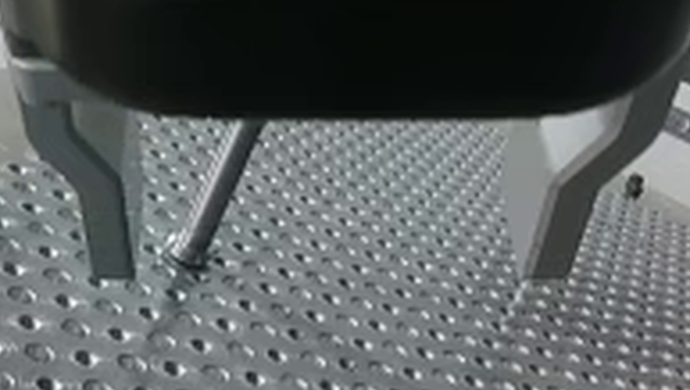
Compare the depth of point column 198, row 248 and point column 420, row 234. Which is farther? Point column 420, row 234.
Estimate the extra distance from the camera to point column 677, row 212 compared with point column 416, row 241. 10.9 in.
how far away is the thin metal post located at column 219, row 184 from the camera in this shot 14.7 in.
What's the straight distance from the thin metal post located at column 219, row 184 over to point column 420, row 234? 6.4 in.
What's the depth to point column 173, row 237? 15.1 in.
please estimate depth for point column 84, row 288 13.2 in.
